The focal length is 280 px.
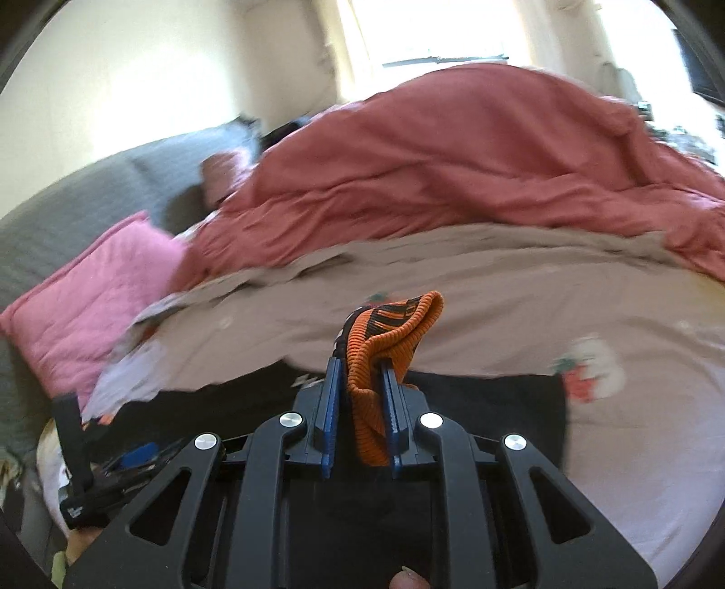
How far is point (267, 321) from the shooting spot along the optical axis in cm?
46.8

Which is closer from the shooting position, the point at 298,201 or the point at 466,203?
the point at 466,203

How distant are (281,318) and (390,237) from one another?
0.899ft

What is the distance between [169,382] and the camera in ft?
1.293

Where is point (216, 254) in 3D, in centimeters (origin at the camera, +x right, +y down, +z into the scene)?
(-38.6, -11.6, 66.6)

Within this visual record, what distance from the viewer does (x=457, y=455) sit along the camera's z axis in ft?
0.198

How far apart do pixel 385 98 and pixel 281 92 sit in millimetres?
2471

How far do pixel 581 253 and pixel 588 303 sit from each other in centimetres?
12.5

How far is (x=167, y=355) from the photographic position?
0.460m

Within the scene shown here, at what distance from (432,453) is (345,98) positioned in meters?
2.701

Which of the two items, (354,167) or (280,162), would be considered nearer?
(354,167)

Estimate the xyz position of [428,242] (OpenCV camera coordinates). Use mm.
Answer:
(125, -102, 494)

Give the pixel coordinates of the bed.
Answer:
[635, 453]

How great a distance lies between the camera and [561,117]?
38.6 centimetres

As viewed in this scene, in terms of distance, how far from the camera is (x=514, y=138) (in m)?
0.428

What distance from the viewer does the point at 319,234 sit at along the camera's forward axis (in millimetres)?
578

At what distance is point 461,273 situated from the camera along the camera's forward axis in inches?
16.42

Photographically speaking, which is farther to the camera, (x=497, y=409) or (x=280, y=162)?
(x=280, y=162)
